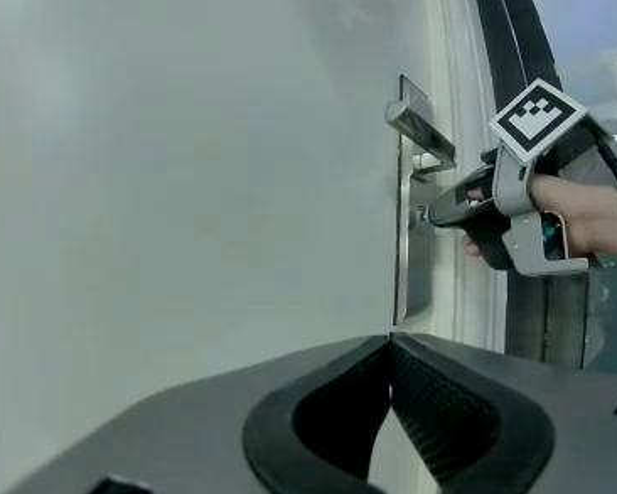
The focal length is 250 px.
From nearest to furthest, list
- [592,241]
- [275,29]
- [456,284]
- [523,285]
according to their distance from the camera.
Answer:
1. [592,241]
2. [275,29]
3. [456,284]
4. [523,285]

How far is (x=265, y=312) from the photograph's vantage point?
7.76 inches

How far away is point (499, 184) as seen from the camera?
157 millimetres

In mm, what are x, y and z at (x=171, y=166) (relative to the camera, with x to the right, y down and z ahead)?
(-90, -48, 157)

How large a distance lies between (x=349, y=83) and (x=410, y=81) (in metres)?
0.13

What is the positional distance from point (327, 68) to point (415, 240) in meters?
0.22

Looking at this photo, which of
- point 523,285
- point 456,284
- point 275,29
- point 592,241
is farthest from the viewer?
point 523,285

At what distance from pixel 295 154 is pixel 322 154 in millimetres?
28

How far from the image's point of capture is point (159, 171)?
15.3 centimetres

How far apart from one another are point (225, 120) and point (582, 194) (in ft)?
0.91

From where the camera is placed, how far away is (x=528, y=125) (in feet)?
0.44

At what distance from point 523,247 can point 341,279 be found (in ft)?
0.53

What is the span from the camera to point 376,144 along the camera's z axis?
0.26 metres

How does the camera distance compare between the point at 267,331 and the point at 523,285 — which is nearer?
the point at 267,331

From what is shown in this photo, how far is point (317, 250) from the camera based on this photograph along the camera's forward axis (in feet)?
0.73

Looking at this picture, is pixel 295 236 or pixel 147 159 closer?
pixel 147 159

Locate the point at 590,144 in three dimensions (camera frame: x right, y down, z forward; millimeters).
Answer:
(230, -82, 116)

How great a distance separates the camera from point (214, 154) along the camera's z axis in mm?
173

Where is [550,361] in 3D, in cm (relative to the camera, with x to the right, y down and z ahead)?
(58.2, 32.6, 44.0)

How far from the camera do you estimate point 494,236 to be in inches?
7.97

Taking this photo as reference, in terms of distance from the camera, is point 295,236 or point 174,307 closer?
point 174,307

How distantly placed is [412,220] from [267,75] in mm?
214

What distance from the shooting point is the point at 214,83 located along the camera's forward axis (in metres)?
0.17
